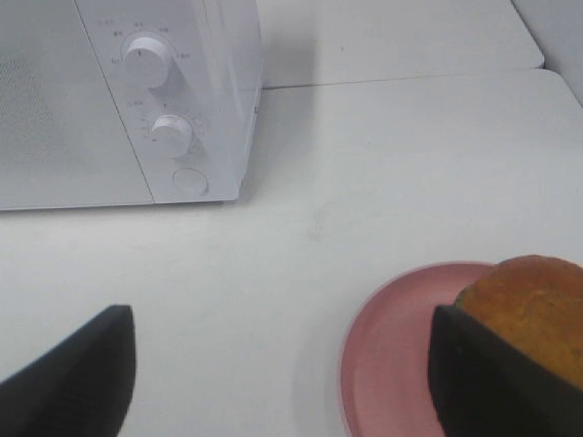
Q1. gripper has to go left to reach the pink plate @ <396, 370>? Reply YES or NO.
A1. NO

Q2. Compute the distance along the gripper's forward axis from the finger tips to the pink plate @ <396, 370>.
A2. 21.4 cm

